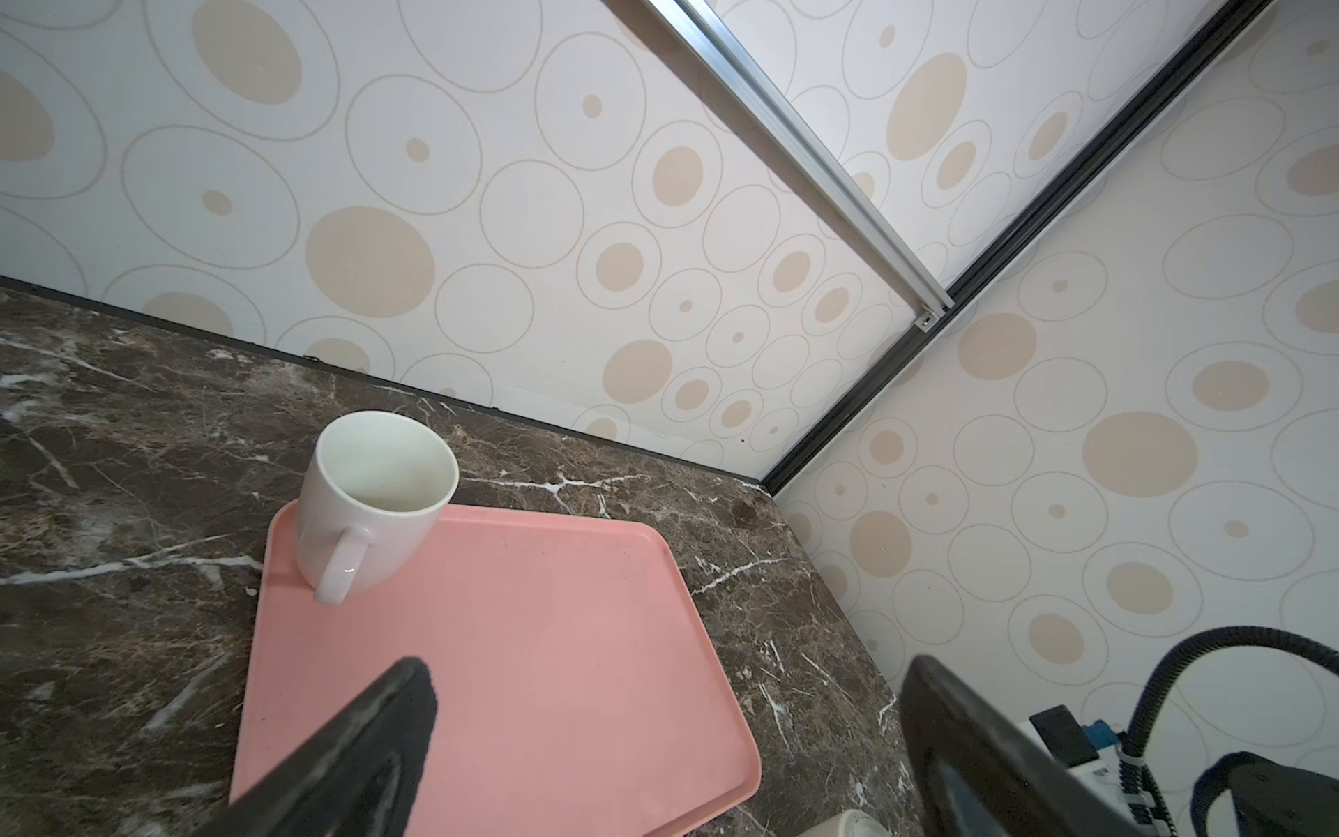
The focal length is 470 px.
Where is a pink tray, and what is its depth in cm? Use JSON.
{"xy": [593, 734], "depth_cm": 36.1}
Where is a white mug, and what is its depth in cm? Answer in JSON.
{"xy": [383, 472], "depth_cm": 33.3}
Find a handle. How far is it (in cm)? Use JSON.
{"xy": [356, 538], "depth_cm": 25.8}
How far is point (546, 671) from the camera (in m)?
0.37
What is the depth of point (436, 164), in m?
0.42
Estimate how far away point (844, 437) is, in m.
0.90
